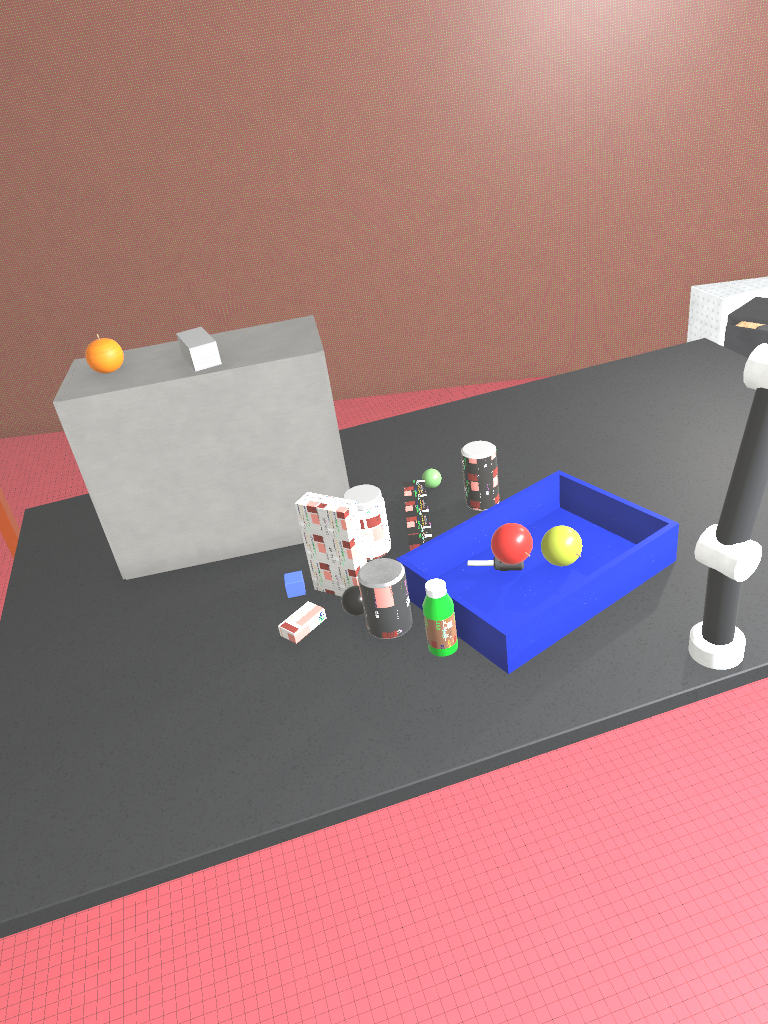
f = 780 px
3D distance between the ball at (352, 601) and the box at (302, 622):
0.09 m
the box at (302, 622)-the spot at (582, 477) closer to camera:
The box at (302, 622)
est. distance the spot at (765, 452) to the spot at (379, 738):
0.61 m
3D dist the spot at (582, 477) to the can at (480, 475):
0.24 m
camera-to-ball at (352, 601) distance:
1.25 m
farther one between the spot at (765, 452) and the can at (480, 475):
The can at (480, 475)
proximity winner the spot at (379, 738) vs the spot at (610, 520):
The spot at (379, 738)
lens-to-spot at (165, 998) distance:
1.61 m
